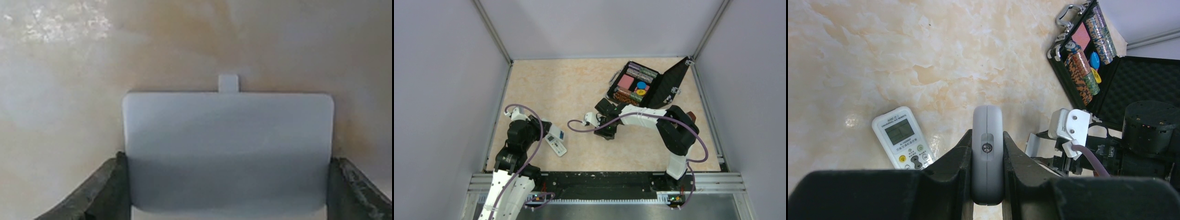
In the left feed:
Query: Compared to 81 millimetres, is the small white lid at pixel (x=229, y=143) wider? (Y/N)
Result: N.
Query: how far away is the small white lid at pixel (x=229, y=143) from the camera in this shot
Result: 15 centimetres.
